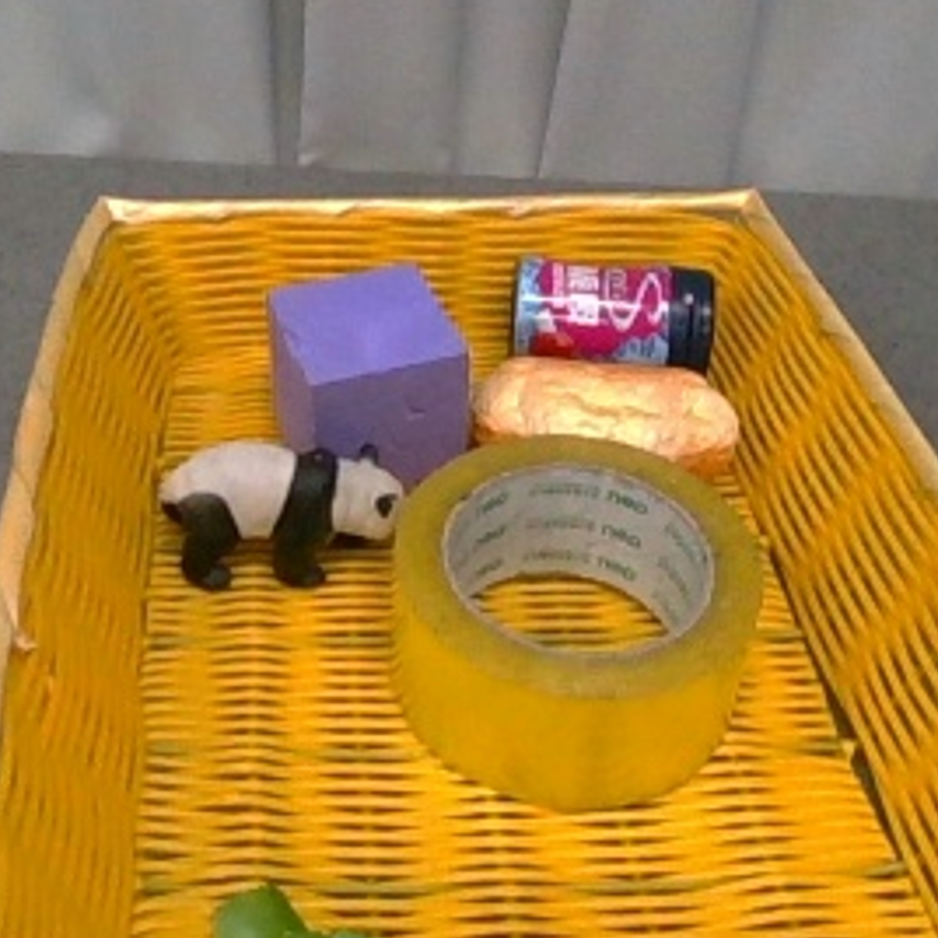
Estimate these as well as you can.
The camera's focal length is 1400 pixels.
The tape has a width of 10.1 centimetres.
